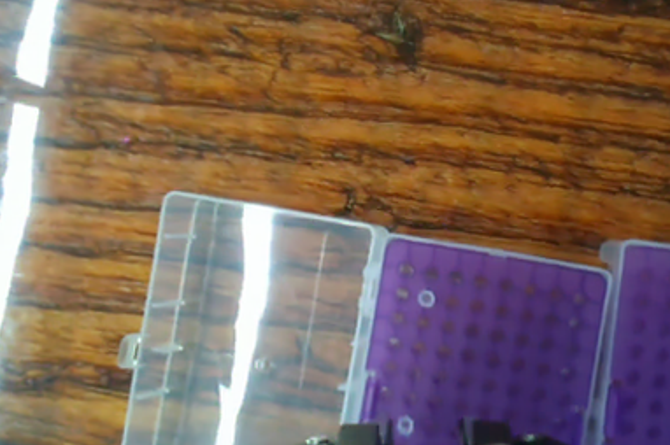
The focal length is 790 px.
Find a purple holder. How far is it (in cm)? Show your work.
Pixel: (486, 333)
Edges: (371, 343), (591, 379)
Span in the image = √((591 − 371)² + (379 − 343)²) = 223 px
Real span ≈ 7.8 cm
Distance from the camera = focal length × real span / span in the image = 790 × 7.8 / 223 = 27.6 cm
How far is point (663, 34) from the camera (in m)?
0.321
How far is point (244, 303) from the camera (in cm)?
32.3
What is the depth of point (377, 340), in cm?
27.9
